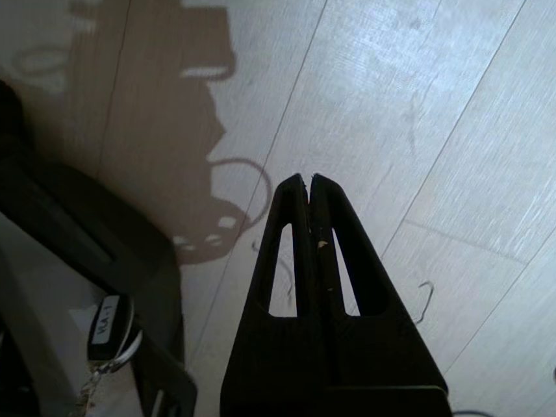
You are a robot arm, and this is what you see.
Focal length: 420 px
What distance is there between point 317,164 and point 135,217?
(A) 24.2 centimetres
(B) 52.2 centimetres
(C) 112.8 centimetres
(A) 24.2 centimetres
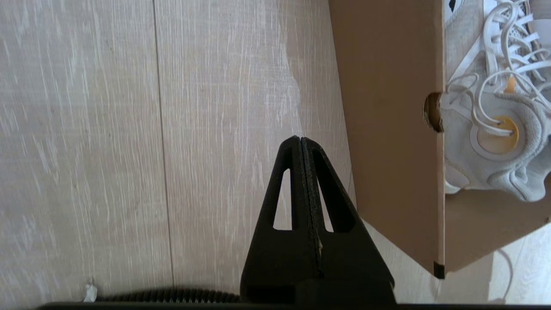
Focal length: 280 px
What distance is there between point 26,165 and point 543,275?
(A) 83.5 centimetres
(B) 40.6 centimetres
(A) 83.5 centimetres
